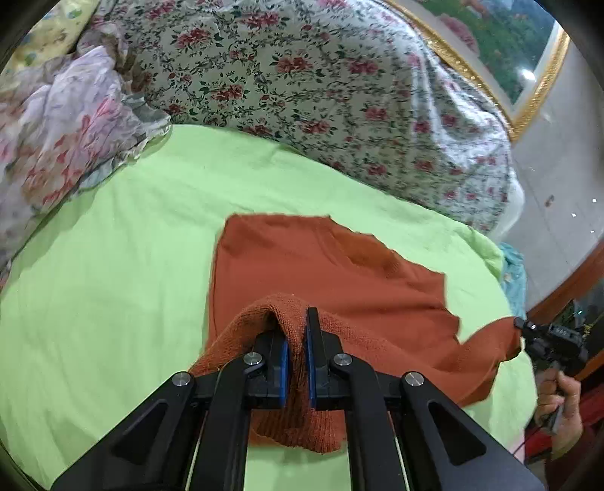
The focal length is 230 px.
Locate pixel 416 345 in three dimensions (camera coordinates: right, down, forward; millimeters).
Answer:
(194, 154, 334)

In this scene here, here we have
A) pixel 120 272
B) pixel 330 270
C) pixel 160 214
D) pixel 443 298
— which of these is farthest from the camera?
pixel 443 298

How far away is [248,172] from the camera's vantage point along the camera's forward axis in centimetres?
37.5

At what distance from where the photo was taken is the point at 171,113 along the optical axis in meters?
0.337

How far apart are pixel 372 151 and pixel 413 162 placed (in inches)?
4.07

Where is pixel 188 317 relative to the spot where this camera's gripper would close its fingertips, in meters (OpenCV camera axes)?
(-0.123, 0.035, 0.099)

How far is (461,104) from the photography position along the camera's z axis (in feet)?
1.208

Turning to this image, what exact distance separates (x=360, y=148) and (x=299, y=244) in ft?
0.825

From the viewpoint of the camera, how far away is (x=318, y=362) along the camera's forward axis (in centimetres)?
7.7

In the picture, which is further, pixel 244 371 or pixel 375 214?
pixel 375 214

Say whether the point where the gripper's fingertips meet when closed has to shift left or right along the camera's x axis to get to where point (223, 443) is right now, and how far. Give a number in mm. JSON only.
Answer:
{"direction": "left", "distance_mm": 19}

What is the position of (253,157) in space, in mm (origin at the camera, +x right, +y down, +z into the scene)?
(-83, -170, 387)

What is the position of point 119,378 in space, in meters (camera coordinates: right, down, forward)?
(-0.183, 0.127, 0.157)

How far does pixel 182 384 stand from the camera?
60 millimetres

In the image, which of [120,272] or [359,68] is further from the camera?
[359,68]

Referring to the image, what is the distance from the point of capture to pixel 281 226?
347 millimetres

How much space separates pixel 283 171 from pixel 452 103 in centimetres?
41.6

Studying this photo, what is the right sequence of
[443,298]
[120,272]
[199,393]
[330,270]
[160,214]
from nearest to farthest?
[199,393] < [120,272] < [160,214] < [330,270] < [443,298]

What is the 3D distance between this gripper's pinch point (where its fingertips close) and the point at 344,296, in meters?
0.205

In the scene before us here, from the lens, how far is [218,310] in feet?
0.776

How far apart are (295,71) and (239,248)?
1.003 ft

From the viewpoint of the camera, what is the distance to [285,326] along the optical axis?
9.7 centimetres

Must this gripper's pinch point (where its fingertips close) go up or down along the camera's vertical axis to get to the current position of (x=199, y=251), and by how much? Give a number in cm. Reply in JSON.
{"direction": "up", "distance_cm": 3.7}

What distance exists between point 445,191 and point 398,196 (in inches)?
5.85

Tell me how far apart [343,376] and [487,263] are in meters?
0.903

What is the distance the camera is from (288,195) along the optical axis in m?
0.389
